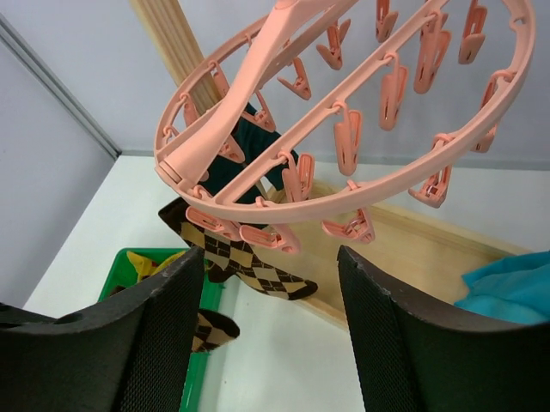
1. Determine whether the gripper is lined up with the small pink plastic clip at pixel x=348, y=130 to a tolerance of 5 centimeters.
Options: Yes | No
No
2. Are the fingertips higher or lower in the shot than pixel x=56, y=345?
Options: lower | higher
higher
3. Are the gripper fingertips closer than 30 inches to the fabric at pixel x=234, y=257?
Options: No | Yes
Yes
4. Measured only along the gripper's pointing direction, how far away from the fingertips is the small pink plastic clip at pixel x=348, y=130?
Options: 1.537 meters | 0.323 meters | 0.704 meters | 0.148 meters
0.148 meters
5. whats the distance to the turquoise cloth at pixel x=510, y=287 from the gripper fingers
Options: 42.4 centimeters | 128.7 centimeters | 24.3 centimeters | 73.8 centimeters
24.3 centimeters
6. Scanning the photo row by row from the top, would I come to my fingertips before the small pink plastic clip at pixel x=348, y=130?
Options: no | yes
no
